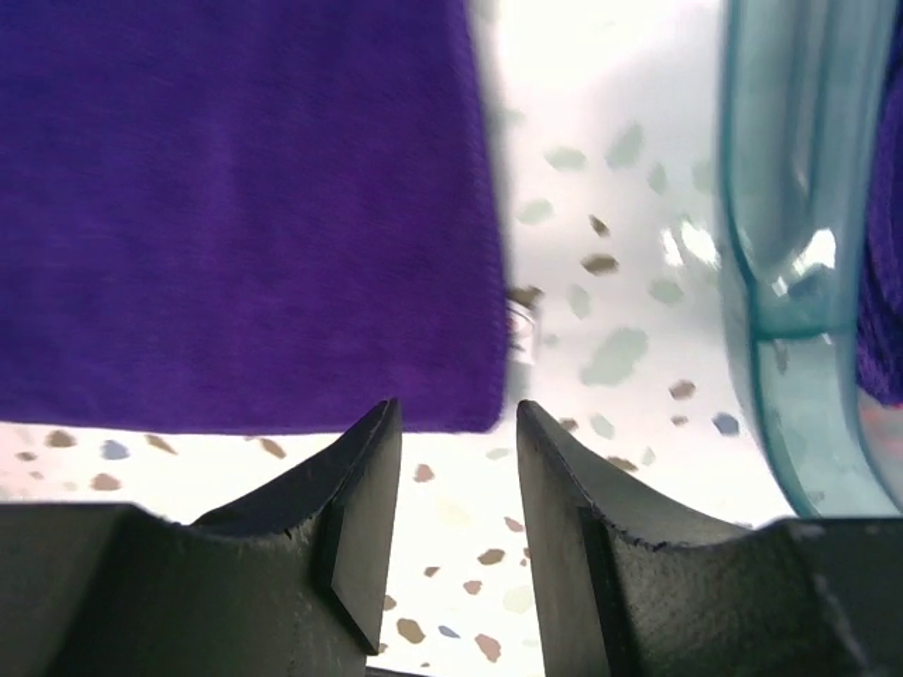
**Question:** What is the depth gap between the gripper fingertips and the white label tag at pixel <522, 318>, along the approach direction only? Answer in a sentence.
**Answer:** For the fingertips to be even with the white label tag at pixel <522, 318>, the arm must advance 5.0 cm.

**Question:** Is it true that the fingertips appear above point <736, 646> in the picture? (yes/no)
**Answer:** Yes.

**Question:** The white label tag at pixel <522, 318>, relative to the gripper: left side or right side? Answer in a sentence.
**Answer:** The white label tag at pixel <522, 318> lies to the gripper's right.

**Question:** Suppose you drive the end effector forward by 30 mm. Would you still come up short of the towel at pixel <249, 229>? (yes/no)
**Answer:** yes

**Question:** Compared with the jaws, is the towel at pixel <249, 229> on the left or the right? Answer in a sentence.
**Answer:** The towel at pixel <249, 229> is positioned to the gripper's left.

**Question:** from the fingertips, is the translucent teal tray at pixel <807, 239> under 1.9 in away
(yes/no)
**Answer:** no

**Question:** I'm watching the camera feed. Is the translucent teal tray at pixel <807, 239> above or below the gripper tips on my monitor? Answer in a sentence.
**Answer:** In the 2D image, the translucent teal tray at pixel <807, 239> is above the gripper tips.

